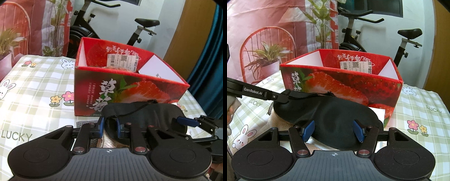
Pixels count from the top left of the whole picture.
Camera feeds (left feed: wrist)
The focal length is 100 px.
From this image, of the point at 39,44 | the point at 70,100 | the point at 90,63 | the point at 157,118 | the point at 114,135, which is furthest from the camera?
the point at 39,44

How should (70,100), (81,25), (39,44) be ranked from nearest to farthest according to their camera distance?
1. (70,100)
2. (39,44)
3. (81,25)

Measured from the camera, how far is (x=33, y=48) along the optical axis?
0.443 m

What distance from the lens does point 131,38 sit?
0.905 meters

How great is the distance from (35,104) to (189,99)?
2.181ft

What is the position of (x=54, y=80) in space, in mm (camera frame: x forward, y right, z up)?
(305, -181, 44)

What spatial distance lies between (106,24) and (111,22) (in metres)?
0.072

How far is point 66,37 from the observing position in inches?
31.23

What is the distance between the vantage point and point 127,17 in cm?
97.9

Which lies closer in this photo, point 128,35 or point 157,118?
point 157,118

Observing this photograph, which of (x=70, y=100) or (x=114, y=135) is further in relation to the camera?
(x=70, y=100)

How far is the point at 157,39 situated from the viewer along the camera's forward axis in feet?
3.155

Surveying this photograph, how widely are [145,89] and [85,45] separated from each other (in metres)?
0.259

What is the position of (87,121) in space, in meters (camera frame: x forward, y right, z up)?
(0.233, -0.051, -0.062)

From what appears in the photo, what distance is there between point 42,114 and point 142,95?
0.239 meters

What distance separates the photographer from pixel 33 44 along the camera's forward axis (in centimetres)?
43.4

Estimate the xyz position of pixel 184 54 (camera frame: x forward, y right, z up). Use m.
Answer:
(0.631, 0.598, 0.320)

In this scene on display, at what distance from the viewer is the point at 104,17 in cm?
100.0

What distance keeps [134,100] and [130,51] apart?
23.4 cm

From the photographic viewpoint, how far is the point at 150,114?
0.193 m

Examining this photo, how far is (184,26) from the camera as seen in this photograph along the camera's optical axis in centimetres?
49.0

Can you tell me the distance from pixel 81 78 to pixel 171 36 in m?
0.944

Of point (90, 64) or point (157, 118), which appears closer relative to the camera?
point (157, 118)
